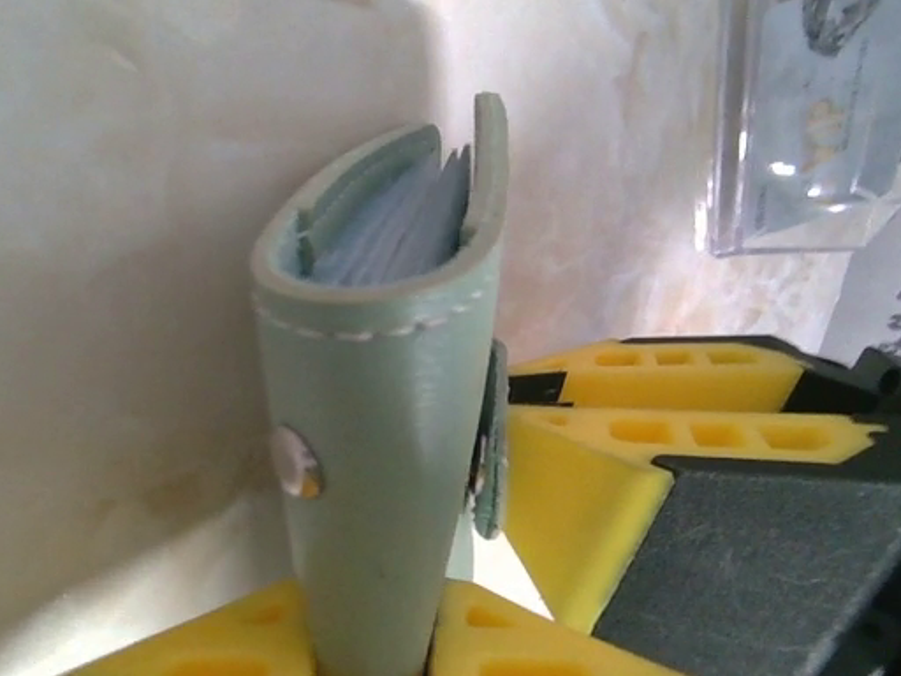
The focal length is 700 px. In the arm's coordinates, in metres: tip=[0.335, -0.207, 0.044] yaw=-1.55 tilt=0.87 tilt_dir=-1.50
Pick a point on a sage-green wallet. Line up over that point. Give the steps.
Sage-green wallet: at (377, 263)
Where the gripper would land: (235, 531)
Gap right in the image ~ 0.005 m
Gap up in the image ~ 0.048 m
Image right, in the arm's axes = (cos(yaw), sin(yaw)) = (cos(-1.55), sin(-1.55)) = (0.021, -1.000)
Image up, in the arm's axes = (-sin(yaw), cos(yaw)) = (1.000, 0.021)
Move = gap right * image right + gap up * image up = 0.005 * (0.021, -1.000) + 0.048 * (1.000, 0.021) = (0.048, -0.004) m
Goal = tip + move = (0.335, -0.207) + (0.048, -0.004) = (0.383, -0.211) m
Distance to move = sqrt(0.048**2 + (-0.004)**2) = 0.048 m
Lined up before the move (within 0.02 m)? 0.048 >= 0.02, so no
